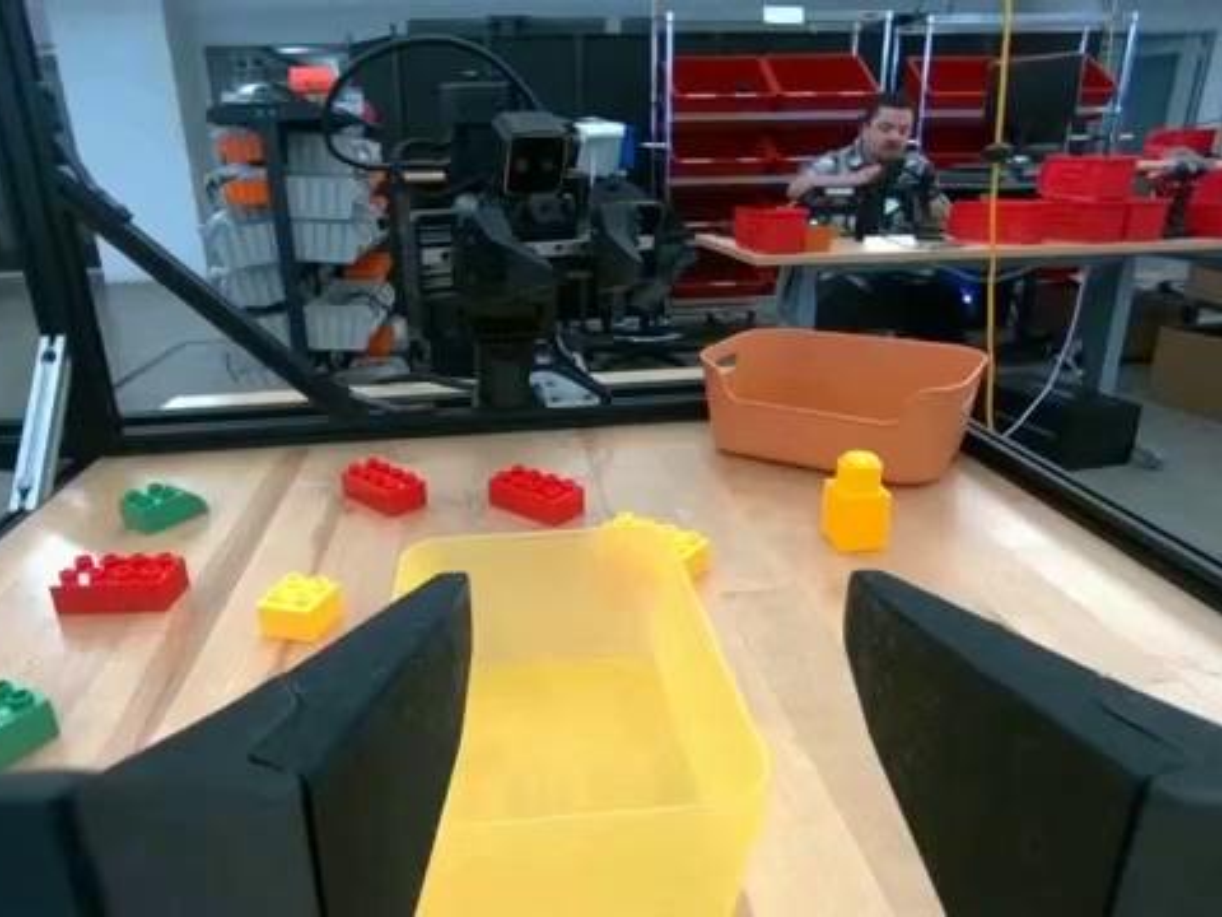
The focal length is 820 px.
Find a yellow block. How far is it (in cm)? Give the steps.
Location: (299, 610)
Edge pixels: (261, 604), (339, 611)
Size in the image = sqrt((339 - 261)^2 + (611 - 604)^2) = 78 px
Actual size ≈ 4.0 cm
Distance from the camera = focal length * actual size / size in the image = 820 * 4.0 / 78 = 42.1 cm
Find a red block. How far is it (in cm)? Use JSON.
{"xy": [118, 584], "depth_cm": 45.0}
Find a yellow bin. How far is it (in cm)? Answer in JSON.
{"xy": [619, 724], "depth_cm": 35.7}
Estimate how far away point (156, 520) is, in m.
0.553
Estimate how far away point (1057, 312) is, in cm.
325.9
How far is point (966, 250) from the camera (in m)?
2.452
